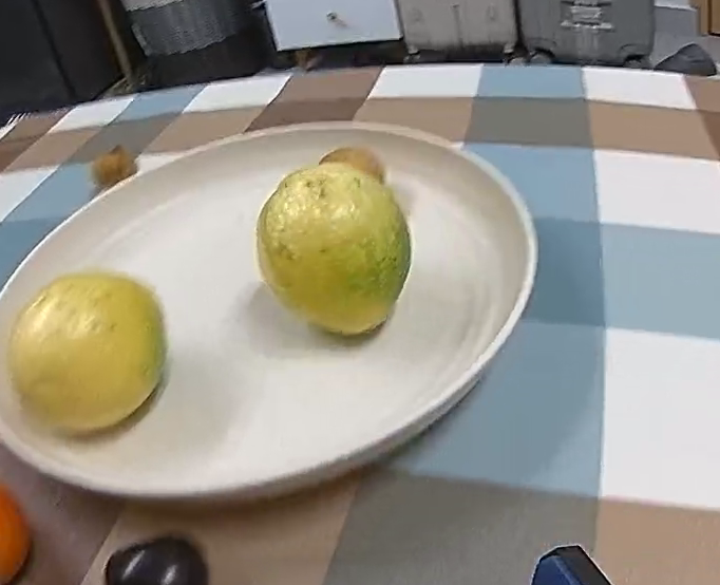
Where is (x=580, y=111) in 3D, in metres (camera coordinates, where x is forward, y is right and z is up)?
(0.332, 0.122, 0.100)

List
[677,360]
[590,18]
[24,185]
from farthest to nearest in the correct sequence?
[590,18] > [24,185] > [677,360]

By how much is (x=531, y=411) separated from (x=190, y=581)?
10.5 centimetres

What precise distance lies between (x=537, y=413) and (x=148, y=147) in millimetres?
301

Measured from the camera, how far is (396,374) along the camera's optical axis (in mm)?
195

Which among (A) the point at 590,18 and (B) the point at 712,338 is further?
(A) the point at 590,18

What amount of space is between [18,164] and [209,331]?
29.7 cm

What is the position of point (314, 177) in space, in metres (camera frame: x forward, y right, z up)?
(0.190, -0.013, 0.034)

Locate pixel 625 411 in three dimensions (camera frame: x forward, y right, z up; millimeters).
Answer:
(175, 78, -32)

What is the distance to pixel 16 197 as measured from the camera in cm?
37.3

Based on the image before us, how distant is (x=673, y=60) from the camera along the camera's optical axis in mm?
1414

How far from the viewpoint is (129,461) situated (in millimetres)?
181

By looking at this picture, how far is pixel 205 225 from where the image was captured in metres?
0.284

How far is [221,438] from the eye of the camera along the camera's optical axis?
0.185 metres

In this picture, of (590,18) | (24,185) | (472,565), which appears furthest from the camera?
(590,18)

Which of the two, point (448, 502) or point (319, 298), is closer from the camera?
point (448, 502)

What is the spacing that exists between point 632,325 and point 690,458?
0.179 feet

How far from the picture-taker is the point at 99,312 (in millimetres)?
174

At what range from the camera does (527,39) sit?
1.498m

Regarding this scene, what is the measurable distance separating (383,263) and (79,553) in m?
0.122

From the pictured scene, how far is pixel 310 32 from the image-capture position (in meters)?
1.647

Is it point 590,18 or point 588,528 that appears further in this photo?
point 590,18

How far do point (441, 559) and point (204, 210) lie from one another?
0.642ft
